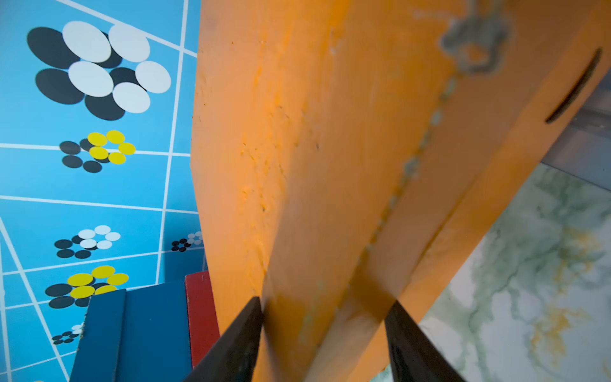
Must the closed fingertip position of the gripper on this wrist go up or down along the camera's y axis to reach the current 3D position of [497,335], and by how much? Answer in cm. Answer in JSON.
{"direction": "down", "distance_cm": 2.8}

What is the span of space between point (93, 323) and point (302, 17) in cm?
43.6

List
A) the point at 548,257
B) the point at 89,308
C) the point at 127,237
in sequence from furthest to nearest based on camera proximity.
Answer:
the point at 127,237 → the point at 89,308 → the point at 548,257

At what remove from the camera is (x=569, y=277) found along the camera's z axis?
0.327 ft

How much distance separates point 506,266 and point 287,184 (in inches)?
5.04

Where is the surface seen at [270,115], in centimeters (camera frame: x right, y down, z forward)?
(-2.1, -2.9, 9.4)

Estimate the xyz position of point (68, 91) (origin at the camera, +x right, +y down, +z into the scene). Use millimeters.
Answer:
(-345, -123, 295)

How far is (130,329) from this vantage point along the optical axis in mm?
300

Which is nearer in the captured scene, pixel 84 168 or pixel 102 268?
pixel 84 168

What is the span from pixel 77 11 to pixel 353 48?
0.413 m

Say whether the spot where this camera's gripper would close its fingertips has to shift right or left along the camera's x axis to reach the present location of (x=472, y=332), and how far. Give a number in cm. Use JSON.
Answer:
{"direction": "right", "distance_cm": 9.3}

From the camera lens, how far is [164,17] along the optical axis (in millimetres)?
304

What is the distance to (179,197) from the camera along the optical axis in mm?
436

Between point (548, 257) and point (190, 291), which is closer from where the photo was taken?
point (548, 257)

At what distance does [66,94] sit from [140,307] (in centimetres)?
30.3

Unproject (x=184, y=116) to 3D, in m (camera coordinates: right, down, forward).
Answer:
(-0.233, -0.114, 0.371)

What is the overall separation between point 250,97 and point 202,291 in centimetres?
36.9

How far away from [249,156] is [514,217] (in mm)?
146

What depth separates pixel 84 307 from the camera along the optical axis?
1.492 feet

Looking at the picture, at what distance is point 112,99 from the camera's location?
0.319 m

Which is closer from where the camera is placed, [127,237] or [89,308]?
[89,308]

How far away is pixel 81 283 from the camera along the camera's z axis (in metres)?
0.427

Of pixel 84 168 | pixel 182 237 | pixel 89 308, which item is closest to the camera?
pixel 89 308

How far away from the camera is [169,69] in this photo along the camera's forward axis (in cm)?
33.3

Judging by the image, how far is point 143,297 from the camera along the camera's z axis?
33.6 cm

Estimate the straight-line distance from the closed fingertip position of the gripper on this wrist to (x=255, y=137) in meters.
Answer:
0.082

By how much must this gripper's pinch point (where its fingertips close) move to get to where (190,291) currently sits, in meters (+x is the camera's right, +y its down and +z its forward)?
(-0.217, 0.114, 0.266)
